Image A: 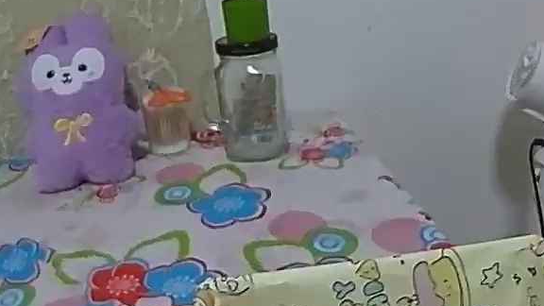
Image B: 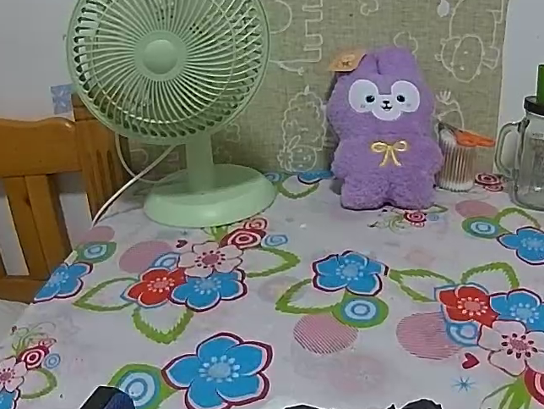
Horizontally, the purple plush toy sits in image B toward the right.
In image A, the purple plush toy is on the left.
